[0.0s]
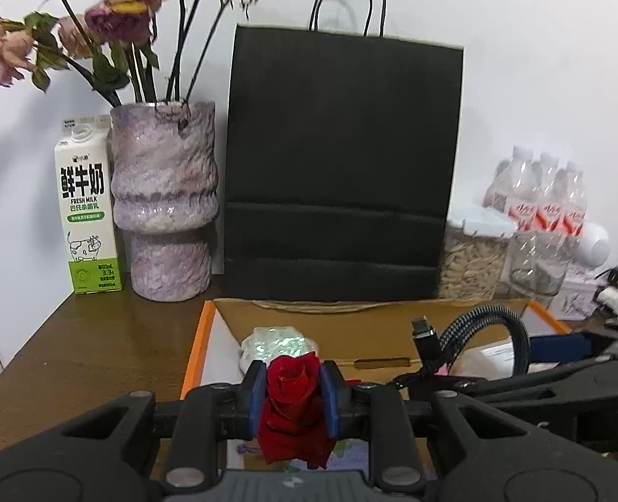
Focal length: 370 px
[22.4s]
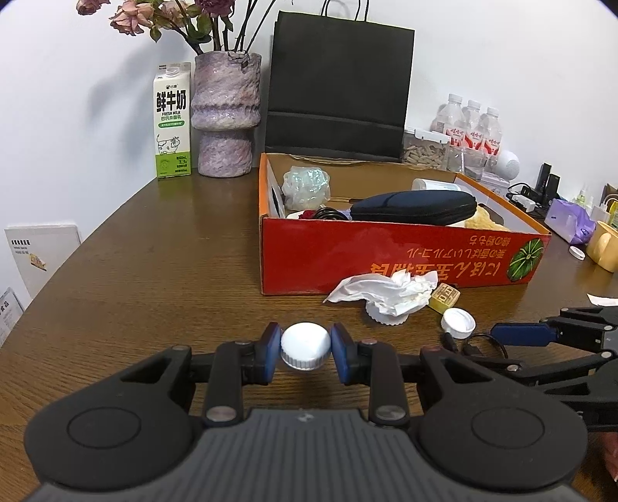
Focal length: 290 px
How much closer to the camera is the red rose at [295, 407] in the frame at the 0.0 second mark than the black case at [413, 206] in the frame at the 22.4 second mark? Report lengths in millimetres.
108 millimeters

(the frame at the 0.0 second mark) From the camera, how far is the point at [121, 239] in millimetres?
Approx. 444 millimeters

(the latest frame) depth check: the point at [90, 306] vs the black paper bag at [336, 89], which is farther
The black paper bag at [336, 89]

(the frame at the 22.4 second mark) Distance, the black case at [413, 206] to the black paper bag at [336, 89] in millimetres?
Approx. 344 millimeters

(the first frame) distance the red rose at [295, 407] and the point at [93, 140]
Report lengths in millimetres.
Approx. 415 millimeters

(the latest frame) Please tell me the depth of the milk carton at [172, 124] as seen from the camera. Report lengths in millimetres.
Approx. 469 millimeters

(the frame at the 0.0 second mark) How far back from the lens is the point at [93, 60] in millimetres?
Approx. 316 millimeters

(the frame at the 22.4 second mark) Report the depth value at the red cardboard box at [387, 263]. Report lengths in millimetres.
Approx. 233 millimeters

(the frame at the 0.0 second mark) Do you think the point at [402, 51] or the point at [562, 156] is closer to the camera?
The point at [402, 51]

